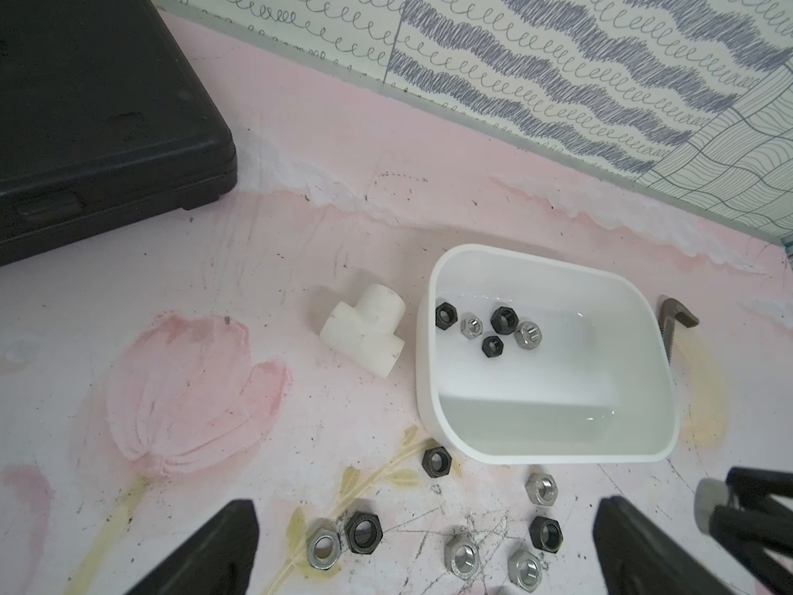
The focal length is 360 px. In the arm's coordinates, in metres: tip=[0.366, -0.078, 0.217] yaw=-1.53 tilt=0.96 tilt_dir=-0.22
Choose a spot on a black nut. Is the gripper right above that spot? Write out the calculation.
Black nut: at (363, 540)
Going straight down, the gripper lands at: (335, 507)
Offset right in the picture ≈ 0.021 m
Offset up in the picture ≈ -0.020 m
Picture right, in the arm's axes = (cos(yaw), sin(yaw)) = (cos(-1.53), sin(-1.53)) = (0.041, -0.999)
Picture up, in the arm's axes = (-sin(yaw), cos(yaw)) = (0.999, 0.041)
Move = offset right * picture right + offset up * picture up = 0.021 * (0.041, -0.999) + (-0.020) * (0.999, 0.041) = (-0.019, -0.022) m
New position = tip + move = (0.366, -0.078) + (-0.019, -0.022) = (0.347, -0.100) m
Length of the move = sqrt((-0.019)^2 + (-0.022)^2) = 0.029 m
Lined up (within 0.02 m)? 0.029 >= 0.02, so no
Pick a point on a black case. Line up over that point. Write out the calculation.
Black case: at (73, 133)
Going straight down, the gripper lands at: (335, 507)
Offset right in the picture ≈ -0.195 m
Offset up in the picture ≈ 0.201 m
Picture right, in the arm's axes = (cos(yaw), sin(yaw)) = (cos(-1.53), sin(-1.53)) = (0.041, -0.999)
Picture up, in the arm's axes = (-sin(yaw), cos(yaw)) = (0.999, 0.041)
Move = offset right * picture right + offset up * picture up = -0.195 * (0.041, -0.999) + 0.201 * (0.999, 0.041) = (0.193, 0.203) m
New position = tip + move = (0.366, -0.078) + (0.193, 0.203) = (0.559, 0.125) m
Length of the move = sqrt(0.193^2 + 0.203^2) = 0.280 m
Lined up before the move (within 0.02 m)? 0.280 >= 0.02, so no
